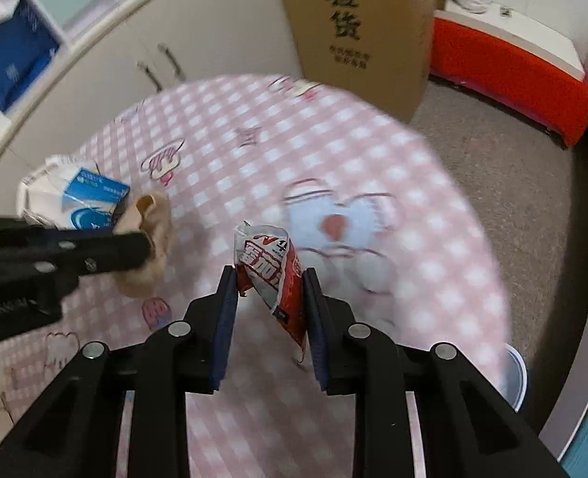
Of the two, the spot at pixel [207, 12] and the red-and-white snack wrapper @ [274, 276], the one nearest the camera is the red-and-white snack wrapper @ [274, 276].
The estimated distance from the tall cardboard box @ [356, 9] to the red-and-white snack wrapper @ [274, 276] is 869 millimeters.
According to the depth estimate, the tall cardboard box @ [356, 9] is 631 millimeters from the camera.
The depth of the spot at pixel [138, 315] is 208 millimeters.
